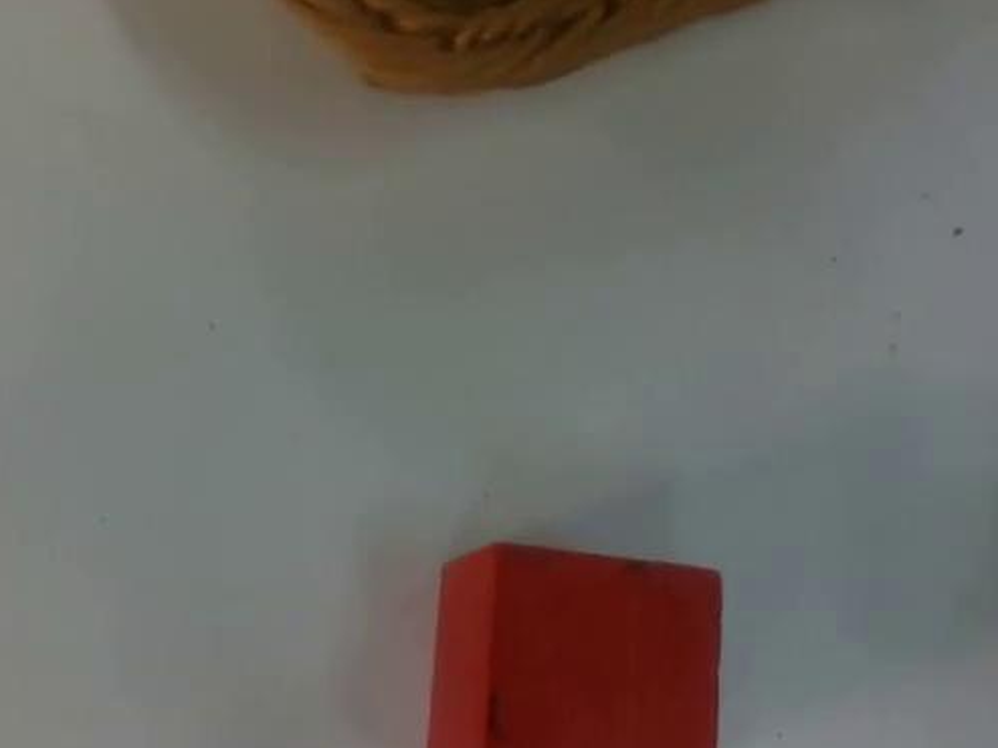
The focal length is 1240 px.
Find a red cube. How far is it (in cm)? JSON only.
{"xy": [578, 662], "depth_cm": 24.3}
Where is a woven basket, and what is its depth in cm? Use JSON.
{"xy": [417, 45], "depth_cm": 23.9}
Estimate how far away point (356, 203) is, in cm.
30.4
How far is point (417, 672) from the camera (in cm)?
28.7
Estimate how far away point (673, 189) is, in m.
0.317
